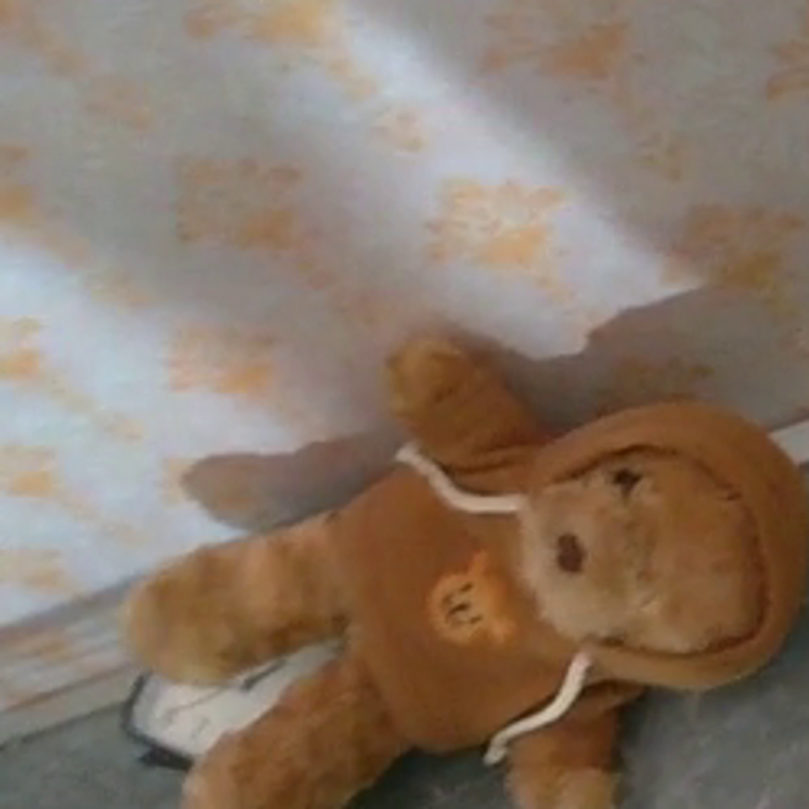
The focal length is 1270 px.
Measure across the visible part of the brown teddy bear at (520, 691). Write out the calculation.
Actual span ~ 17.2 cm
Opposite edges: (348, 502), (615, 795)
Apparent span = sqrt((615 - 348)**2 + (795 - 502)**2) = 396 px
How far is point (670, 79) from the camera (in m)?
0.423
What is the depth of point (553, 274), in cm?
50.2
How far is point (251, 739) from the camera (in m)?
0.543
